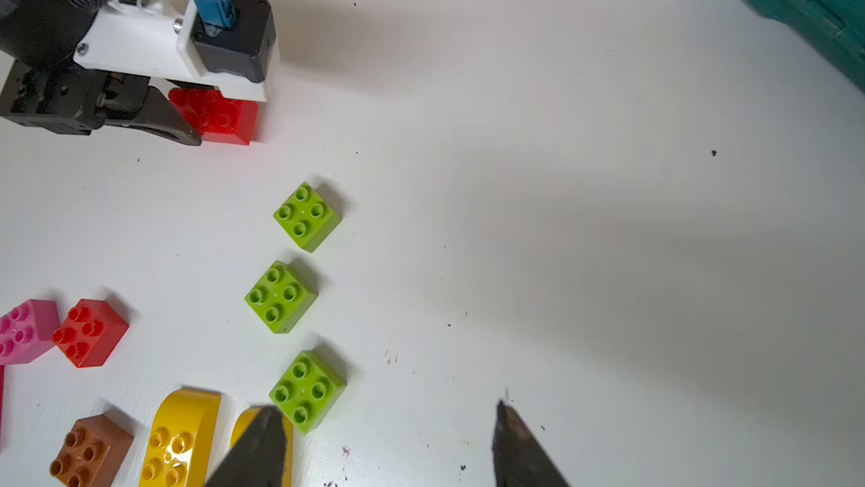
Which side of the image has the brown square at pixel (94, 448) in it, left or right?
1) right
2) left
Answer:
2) left
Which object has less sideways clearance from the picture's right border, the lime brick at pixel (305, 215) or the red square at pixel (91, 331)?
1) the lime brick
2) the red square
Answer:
1) the lime brick
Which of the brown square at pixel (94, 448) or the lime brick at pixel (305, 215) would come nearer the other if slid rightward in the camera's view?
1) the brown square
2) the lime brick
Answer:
1) the brown square
